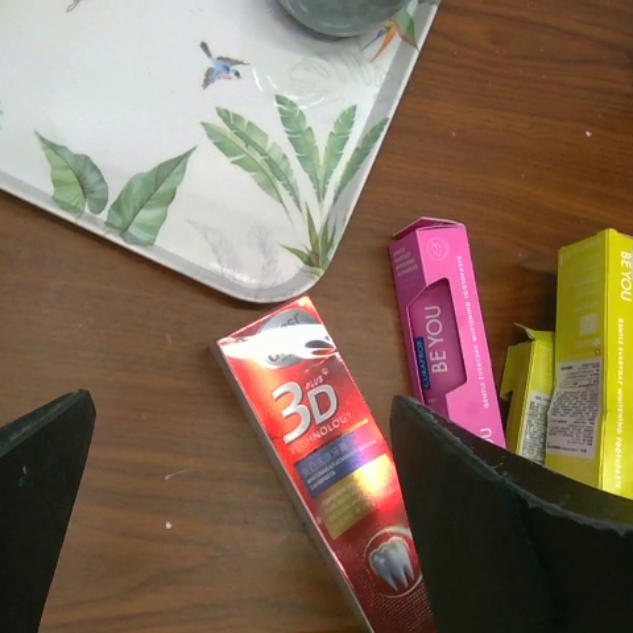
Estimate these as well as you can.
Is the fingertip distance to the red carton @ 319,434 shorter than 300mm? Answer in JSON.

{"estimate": true}

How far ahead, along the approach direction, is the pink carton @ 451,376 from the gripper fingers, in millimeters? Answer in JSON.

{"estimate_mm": 91}

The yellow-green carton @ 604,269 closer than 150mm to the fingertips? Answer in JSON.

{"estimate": false}

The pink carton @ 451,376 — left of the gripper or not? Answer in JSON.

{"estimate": false}

